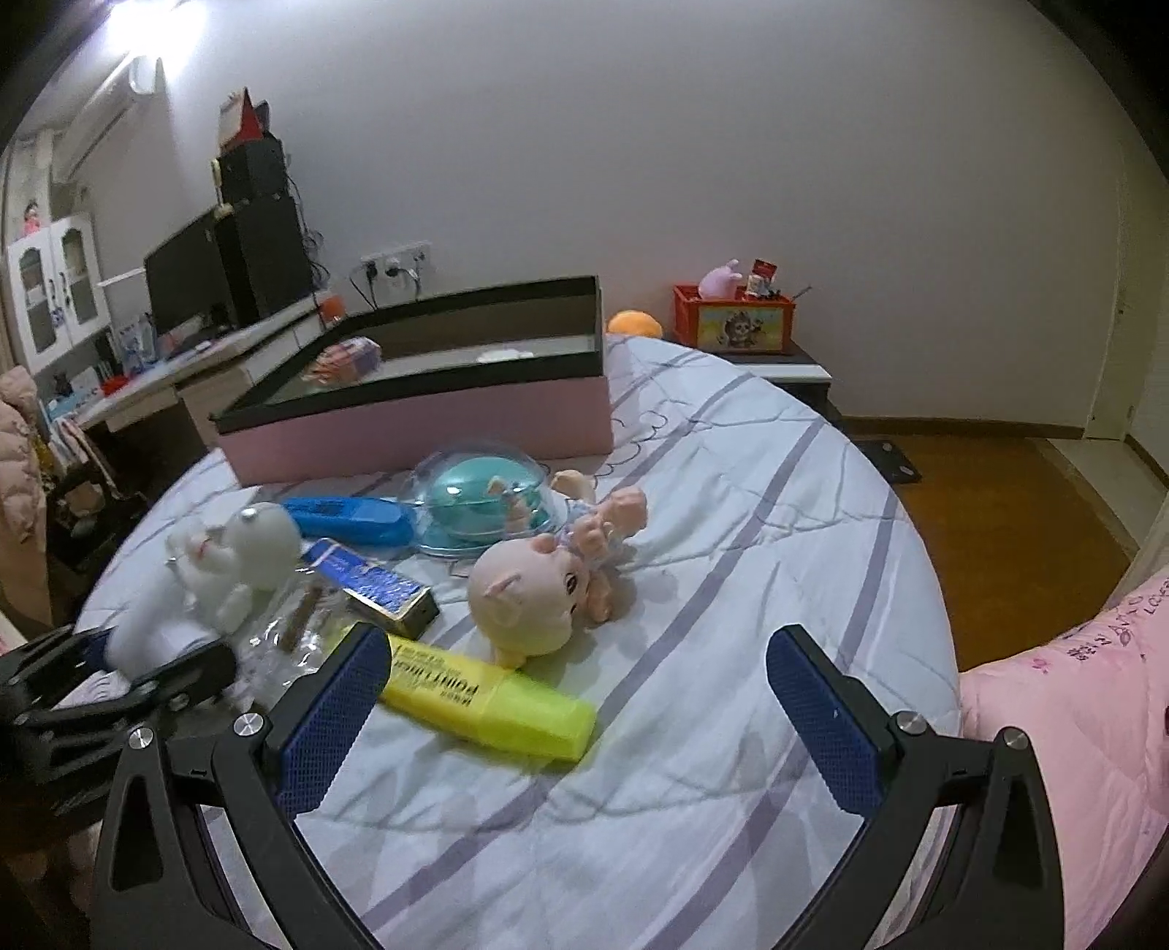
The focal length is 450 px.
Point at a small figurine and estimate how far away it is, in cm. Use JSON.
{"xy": [530, 585], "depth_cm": 13.1}
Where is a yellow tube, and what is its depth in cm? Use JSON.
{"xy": [476, 701], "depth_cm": 12.1}
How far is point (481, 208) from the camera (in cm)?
109.5
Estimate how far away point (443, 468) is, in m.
0.198
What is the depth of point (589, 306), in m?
0.398
